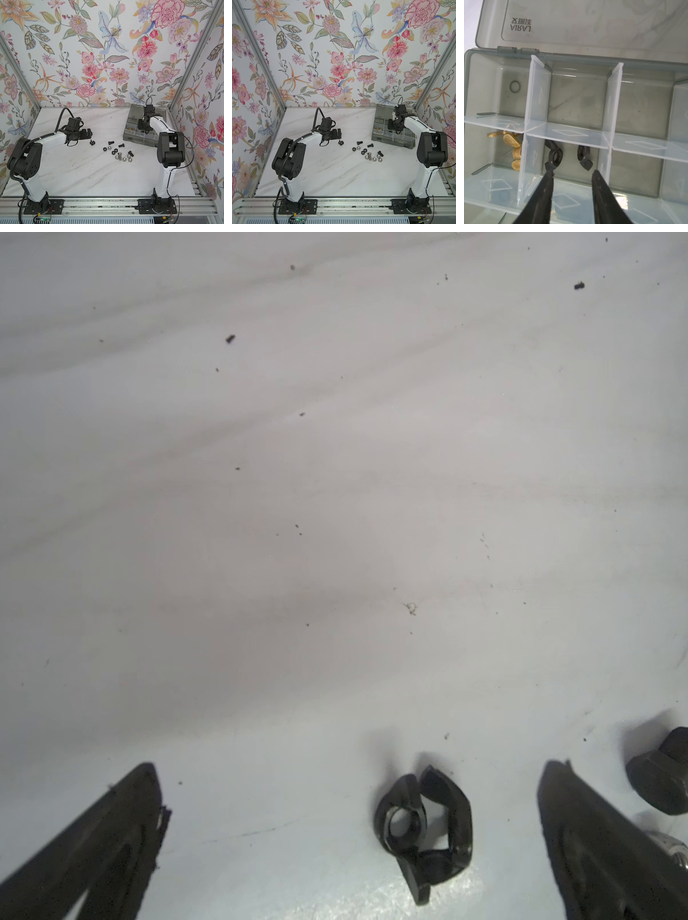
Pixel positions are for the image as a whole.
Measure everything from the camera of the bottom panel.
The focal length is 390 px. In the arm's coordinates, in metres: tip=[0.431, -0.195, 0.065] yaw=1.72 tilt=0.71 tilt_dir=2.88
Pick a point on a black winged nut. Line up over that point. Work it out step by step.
Black winged nut: pixel (423, 828)
Going straight down, the gripper lands at: (307, 736)
Offset right in the picture ~ 0.045 m
Offset up in the picture ~ -0.033 m
Picture right, in the arm's axes = (cos(yaw), sin(yaw)) = (cos(1.72), sin(1.72)) = (-0.149, 0.989)
Picture up, in the arm's axes = (-sin(yaw), cos(yaw)) = (-0.989, -0.149)
Move = offset right * picture right + offset up * picture up = 0.045 * (-0.149, 0.989) + (-0.033) * (-0.989, -0.149) = (0.026, 0.049) m
Target = tip + move = (0.431, -0.195) + (0.026, 0.049) = (0.457, -0.146) m
Distance to move = sqrt(0.026**2 + 0.049**2) = 0.055 m
Lined up before moving (within 0.02 m)? 0.055 >= 0.02, so no
